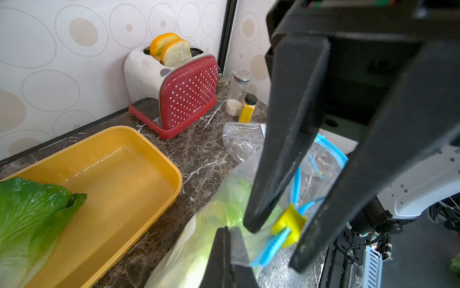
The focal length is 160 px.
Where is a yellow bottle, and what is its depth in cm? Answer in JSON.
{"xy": [250, 99], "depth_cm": 55.5}
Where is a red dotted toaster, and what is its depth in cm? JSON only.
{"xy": [171, 93], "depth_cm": 41.2}
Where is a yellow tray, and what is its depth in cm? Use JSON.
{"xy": [114, 166], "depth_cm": 41.6}
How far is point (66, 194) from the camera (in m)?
0.294
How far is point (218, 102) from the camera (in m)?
0.681
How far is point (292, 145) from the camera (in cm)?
6.6
